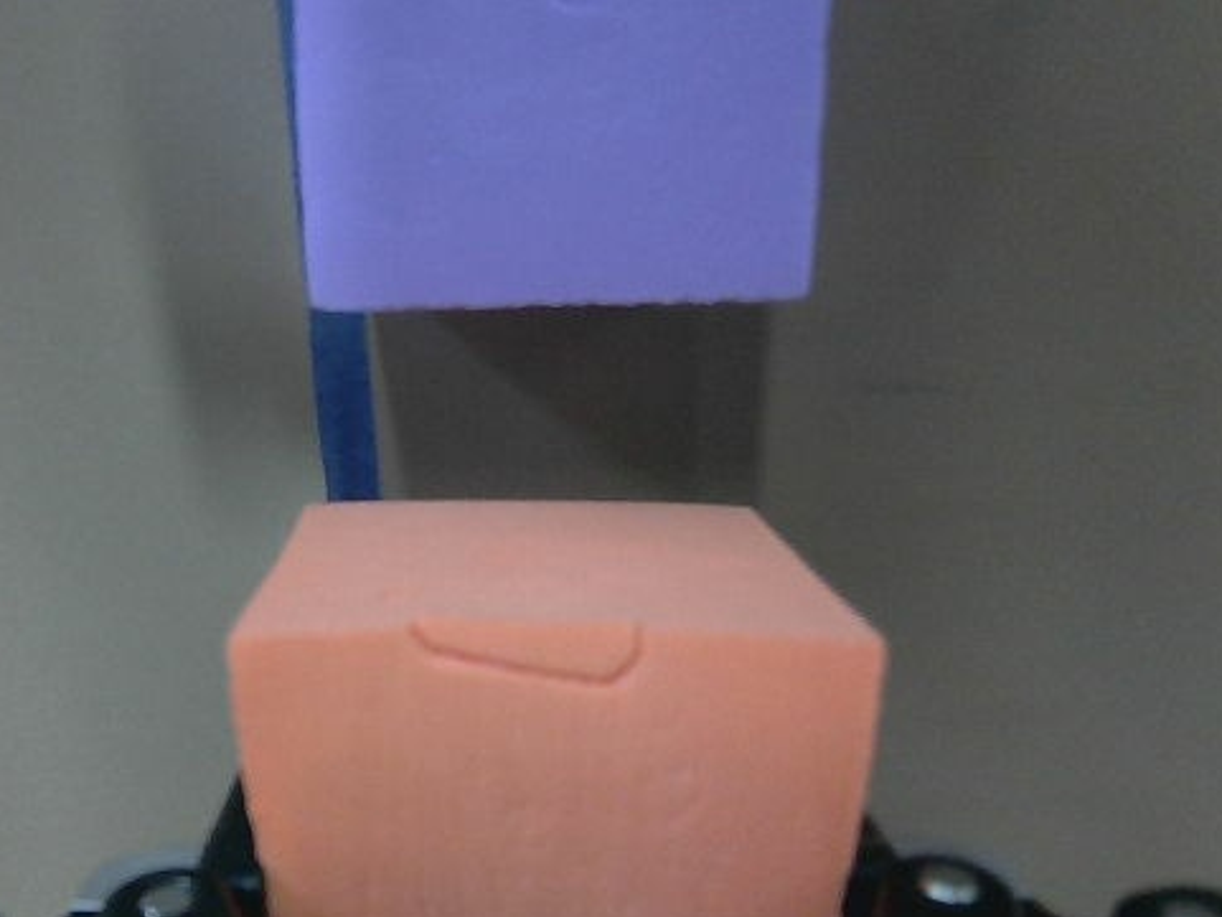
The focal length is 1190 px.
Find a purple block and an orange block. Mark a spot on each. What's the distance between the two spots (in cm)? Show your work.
Purple block: pixel (562, 72), depth ≈ 12.2 cm
Orange block: pixel (557, 740), depth ≈ 11.2 cm
Difference in the image plane ≈ 6.7 cm
Depth difference = 12.2 − 11.2 = 1.0 cm
Straight-line distance = √(difference in the image plane² + depth difference²) = √(6.7² + 1.0²) = 6.8 cm
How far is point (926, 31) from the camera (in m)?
0.18
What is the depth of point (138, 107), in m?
0.19
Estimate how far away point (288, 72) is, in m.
0.19
